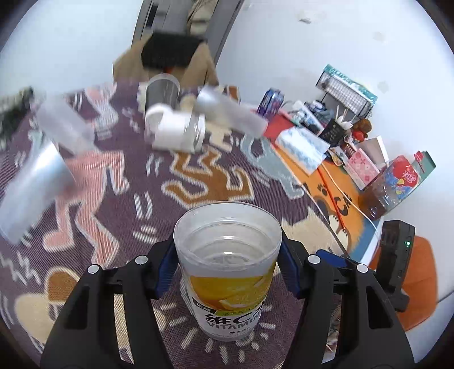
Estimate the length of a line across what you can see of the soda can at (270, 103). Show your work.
Physical size ≈ 6.2 cm
Endpoints: (262, 98), (279, 108)
Size in pixels = √((279 - 262)² + (108 - 98)²) = 20 px
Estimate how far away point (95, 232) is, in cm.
17.5
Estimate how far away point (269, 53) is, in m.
1.019
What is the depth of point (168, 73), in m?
0.770
